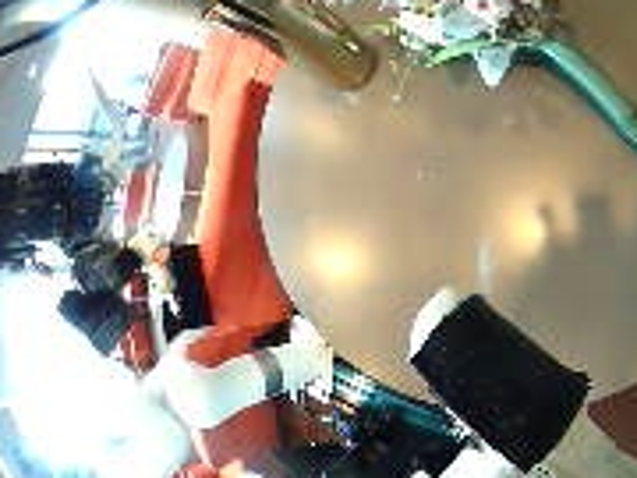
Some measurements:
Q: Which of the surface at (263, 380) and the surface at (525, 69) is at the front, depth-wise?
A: Pretty sure it's the surface at (525, 69).
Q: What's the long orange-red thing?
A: I can't say for sure, but it's a long, smooth orange-red piece that runs along the edge of the brown surface.
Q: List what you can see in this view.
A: A shiny brown rounded surface, a long orange-red piece, a black sleeve-like object with a white end, a green curved strip, a pale flower-like cluster, and clutter on the left.
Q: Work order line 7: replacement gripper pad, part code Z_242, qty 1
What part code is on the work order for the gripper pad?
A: Z_242
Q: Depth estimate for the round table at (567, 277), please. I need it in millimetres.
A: 212 millimeters.
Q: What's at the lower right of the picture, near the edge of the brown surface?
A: It's a black sleeve-like or cylindrical object with a rounded white end, though I can't tell exactly what it is.
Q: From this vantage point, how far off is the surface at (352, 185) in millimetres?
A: It's 442 millimeters away.
